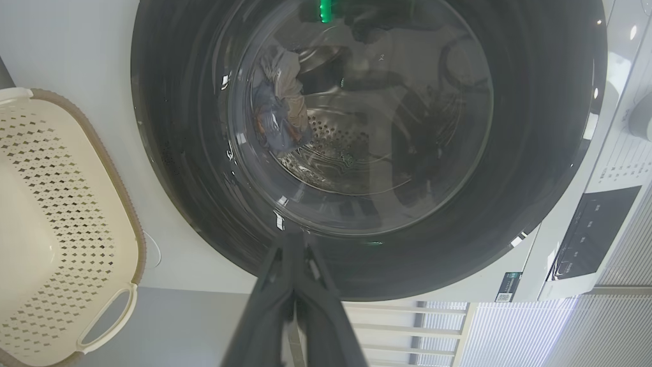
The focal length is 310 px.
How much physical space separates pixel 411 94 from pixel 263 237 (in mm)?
256

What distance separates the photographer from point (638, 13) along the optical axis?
0.28 m

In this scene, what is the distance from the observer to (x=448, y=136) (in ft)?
1.20

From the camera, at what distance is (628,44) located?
0.30 meters

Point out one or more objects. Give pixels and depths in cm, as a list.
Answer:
- door (181, 90): 32.5 cm

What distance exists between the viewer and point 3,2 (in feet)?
1.05

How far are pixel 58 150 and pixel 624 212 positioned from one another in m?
0.72

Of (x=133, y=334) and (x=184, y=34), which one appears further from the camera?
(x=133, y=334)

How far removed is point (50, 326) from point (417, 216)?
0.48 m

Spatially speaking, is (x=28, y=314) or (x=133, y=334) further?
(x=133, y=334)

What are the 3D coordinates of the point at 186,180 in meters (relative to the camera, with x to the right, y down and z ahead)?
(-0.170, -0.004, 0.369)

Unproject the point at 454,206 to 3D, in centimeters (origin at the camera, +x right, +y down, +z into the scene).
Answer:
(15.0, 2.7, 37.8)

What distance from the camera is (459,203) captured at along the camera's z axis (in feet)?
1.23

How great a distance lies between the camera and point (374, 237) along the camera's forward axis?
0.41m

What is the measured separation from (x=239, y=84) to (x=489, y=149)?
28.4 centimetres

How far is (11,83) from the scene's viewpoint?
382 millimetres

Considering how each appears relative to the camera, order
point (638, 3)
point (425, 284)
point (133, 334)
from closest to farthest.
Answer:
point (638, 3) < point (425, 284) < point (133, 334)

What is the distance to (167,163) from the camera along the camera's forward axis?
35.9 cm
